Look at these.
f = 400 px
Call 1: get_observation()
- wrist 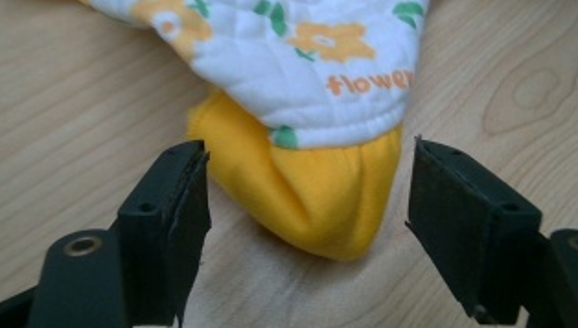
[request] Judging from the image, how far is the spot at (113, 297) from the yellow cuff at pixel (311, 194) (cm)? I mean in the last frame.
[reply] 6.6 centimetres
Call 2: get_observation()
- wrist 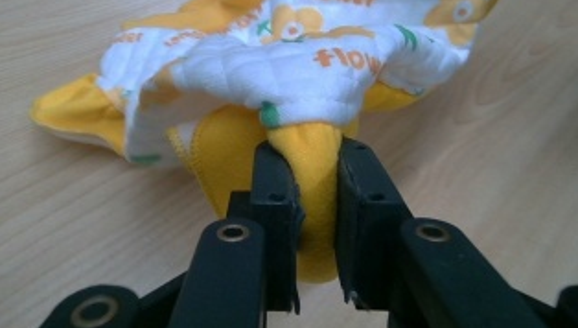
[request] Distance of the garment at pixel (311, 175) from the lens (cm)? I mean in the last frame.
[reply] 9.4 centimetres
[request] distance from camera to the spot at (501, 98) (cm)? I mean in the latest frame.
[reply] 28.1 centimetres
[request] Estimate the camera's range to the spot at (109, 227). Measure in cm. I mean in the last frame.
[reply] 18.4 centimetres
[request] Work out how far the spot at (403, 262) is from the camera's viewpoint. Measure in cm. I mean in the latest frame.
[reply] 7.2 centimetres
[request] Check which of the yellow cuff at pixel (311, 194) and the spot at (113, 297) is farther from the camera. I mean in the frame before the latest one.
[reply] the yellow cuff at pixel (311, 194)
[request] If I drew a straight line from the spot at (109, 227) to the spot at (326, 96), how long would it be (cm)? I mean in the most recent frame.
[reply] 13.4 centimetres
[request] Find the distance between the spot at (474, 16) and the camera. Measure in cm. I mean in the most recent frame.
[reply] 18.1 centimetres
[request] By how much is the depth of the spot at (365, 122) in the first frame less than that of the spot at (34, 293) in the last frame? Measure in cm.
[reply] 4.6 centimetres
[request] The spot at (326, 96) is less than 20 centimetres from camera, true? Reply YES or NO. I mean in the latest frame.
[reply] YES
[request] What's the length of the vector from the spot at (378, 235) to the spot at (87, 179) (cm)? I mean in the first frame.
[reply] 10.3 centimetres
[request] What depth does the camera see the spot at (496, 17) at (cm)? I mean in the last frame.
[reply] 33.7 centimetres
